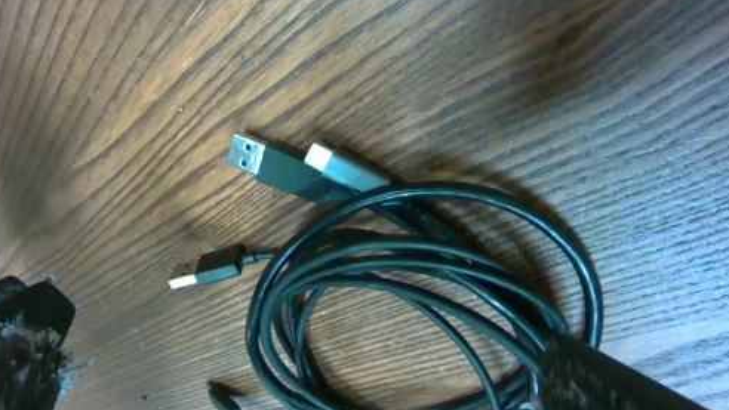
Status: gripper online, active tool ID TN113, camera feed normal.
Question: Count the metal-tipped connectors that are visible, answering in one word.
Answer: Three

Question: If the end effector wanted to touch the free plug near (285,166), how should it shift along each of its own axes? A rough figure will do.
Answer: 1 centimeter left, 1 centimeter up, 8 centimeters forward

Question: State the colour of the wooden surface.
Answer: The wooden surface is brown.

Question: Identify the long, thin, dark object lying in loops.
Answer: It is a coiled cable.

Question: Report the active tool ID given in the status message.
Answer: The active tool ID is TN113.

